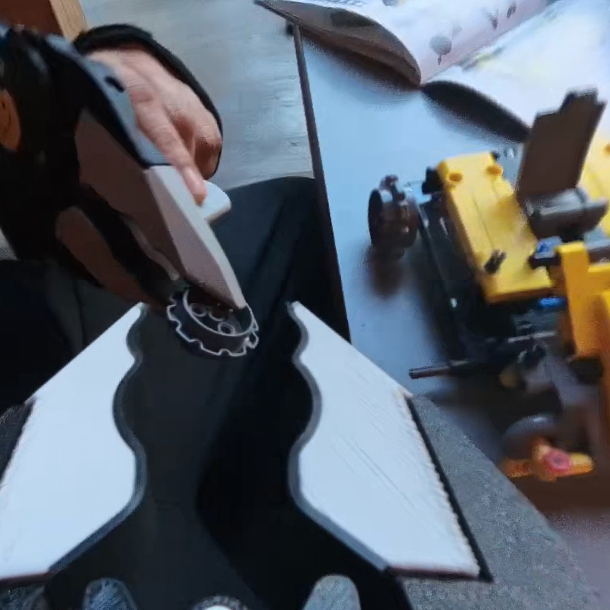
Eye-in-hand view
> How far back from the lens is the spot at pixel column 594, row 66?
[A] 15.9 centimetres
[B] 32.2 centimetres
B
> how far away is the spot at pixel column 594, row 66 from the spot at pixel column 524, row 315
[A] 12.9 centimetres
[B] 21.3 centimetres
B
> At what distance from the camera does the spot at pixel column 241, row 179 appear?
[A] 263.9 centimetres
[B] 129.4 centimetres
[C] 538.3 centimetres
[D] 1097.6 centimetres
B
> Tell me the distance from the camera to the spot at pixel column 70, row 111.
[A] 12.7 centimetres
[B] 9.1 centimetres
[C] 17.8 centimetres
C
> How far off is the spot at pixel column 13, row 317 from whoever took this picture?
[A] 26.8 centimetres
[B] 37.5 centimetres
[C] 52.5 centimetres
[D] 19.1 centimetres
A
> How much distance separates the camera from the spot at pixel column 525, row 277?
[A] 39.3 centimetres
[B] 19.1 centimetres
B
